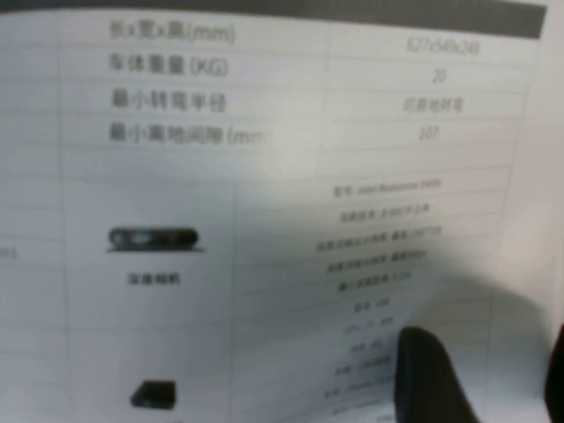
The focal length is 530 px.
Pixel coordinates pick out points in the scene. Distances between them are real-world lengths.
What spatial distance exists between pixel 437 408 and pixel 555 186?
65 mm

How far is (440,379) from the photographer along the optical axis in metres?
0.092

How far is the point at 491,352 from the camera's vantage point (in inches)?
5.03

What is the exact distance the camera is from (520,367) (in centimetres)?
12.9

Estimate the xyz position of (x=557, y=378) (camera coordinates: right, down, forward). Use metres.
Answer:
(0.059, 0.033, 0.115)

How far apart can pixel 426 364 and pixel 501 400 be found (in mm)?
46

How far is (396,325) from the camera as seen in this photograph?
0.403 ft

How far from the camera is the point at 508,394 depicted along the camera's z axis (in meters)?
0.129

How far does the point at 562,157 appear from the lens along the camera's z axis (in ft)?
0.393

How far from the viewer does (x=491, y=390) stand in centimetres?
12.9

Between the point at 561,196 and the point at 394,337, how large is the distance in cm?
5.0

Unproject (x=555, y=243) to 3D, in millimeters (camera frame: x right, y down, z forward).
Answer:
(63, 5, 124)

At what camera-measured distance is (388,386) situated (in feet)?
0.416

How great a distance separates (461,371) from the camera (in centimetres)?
12.8

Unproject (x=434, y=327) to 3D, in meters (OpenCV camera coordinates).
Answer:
(0.036, 0.024, 0.125)
